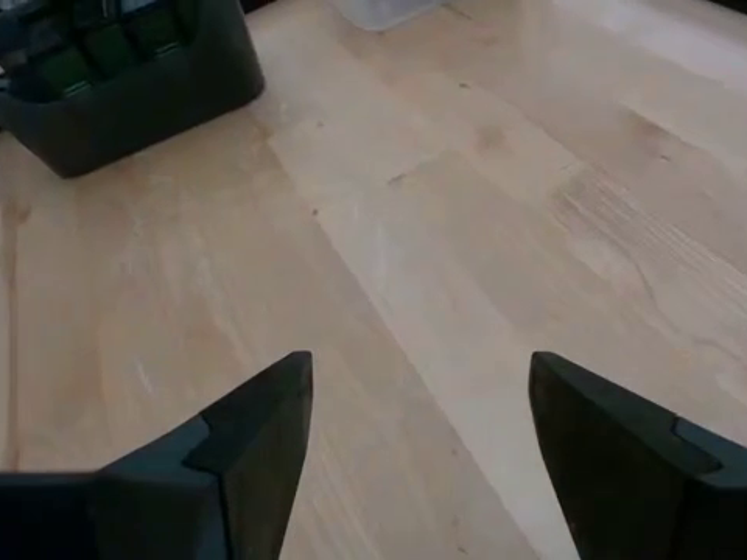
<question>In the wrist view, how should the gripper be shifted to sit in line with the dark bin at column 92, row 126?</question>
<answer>left 0.212m, then up 0.035m</answer>
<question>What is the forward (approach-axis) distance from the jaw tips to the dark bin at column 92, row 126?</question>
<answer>0.276m</answer>
